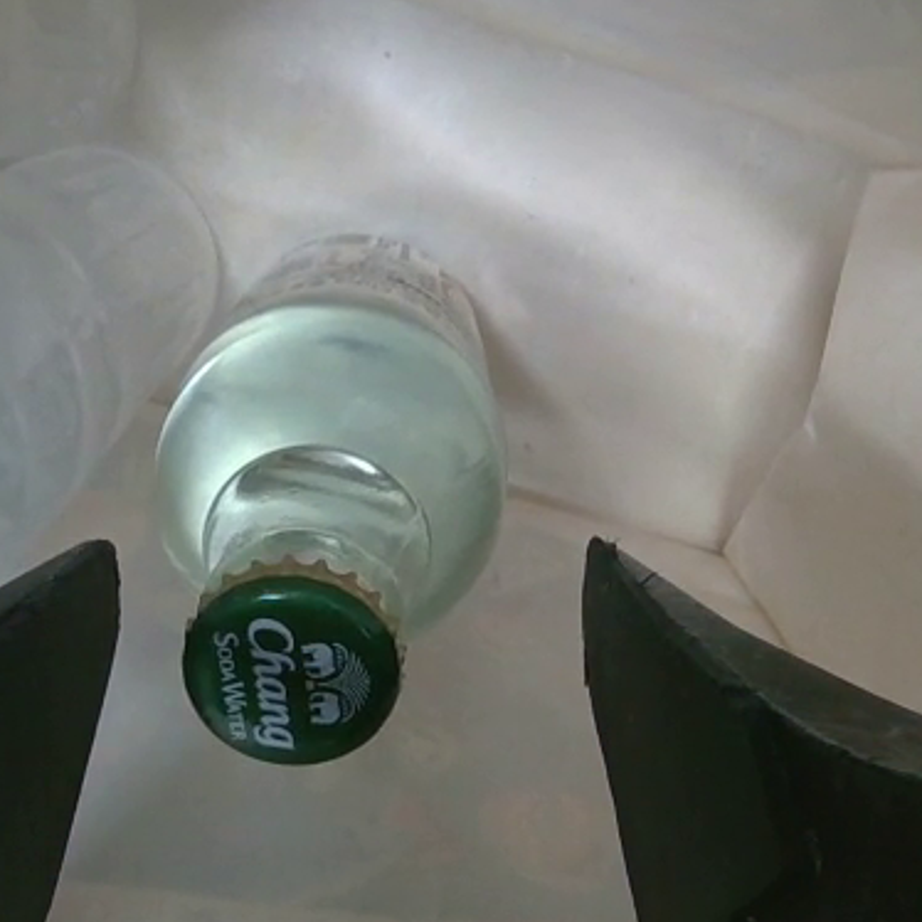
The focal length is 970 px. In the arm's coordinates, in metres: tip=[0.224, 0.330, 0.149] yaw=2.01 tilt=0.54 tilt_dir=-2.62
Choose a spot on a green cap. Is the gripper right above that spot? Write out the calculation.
Green cap: pixel (292, 659)
Spot straight below the gripper: (344, 565)
Offset right in the image ≈ -0.003 m
Offset up in the image ≈ 0.005 m (measured in the arm's xy plane; from this camera angle, the point appears below the landing spot)
Image right, in the arm's axes = (cos(yaw), sin(yaw)) = (cos(2.01), sin(2.01)) = (-0.425, 0.905)
Image up, in the arm's axes = (-sin(yaw), cos(yaw)) = (-0.905, -0.425)
Move = offset right × image right + offset up × image up = -0.003 × (-0.425, 0.905) + 0.005 × (-0.905, -0.425) = (-0.003, -0.005) m
Goal = tip + move = (0.224, 0.330) + (-0.003, -0.005) = (0.221, 0.325) m
Length of the move = √((-0.003)² + (-0.005)²) = 0.006 m
Lined up (within 0.02 m)? 0.006 < 0.02, so yes
